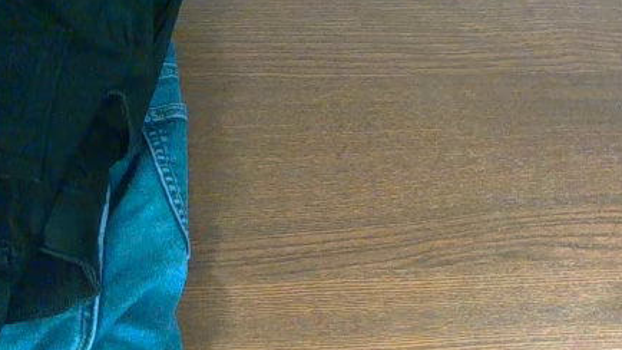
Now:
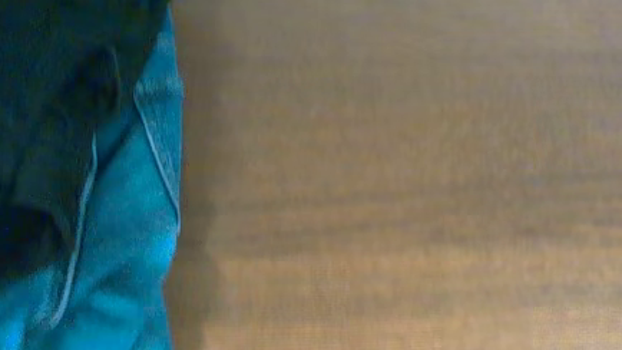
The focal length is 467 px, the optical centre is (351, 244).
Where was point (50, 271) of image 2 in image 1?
[79, 309]
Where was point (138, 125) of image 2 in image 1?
[146, 154]
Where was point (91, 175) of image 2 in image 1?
[105, 210]
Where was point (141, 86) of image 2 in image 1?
[148, 117]
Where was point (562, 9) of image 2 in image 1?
[553, 28]
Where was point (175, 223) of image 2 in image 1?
[185, 250]
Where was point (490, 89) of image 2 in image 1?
[480, 113]
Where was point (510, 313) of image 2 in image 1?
[490, 331]
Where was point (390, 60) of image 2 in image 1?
[385, 83]
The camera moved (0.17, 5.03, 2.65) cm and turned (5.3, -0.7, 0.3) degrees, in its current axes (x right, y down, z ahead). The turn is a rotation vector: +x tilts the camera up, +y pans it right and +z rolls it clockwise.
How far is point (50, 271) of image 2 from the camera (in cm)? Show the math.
In image 1: (79, 309)
Lens distortion: small
Corrected for the turn = (79, 309) rotated by (-5.3, 0.7, -0.3) degrees = (82, 355)
Disparity in y = 355 - 271 = 84 px
Pixels from centre = 355 - 244 = 111 px
Depth = (focal length * move down - pixels from centre * move ahead) / disparity = (467 * 5.03 - 111 * 2.65) / 84 = (2349.01 - 294.15) / 84 = 2054.86 / 84 = 24.5 cm
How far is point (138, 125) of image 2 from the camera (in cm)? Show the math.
In image 1: (146, 154)
Lens distortion: small
Corrected for the turn = (146, 154) rotated by (-5.3, 0.7, -0.3) degrees = (155, 200)
Disparity in y = 200 - 125 = 75 px
Pixels from centre = 200 - 244 = -44 px
Depth = (focal length * move down - pixels from centre * move ahead) / disparity = (467 * 5.03 - (-44) * 2.65) / 75 = (2349.01 - (-116.6)) / 75 = 2465.61 / 75 = 32.9 cm
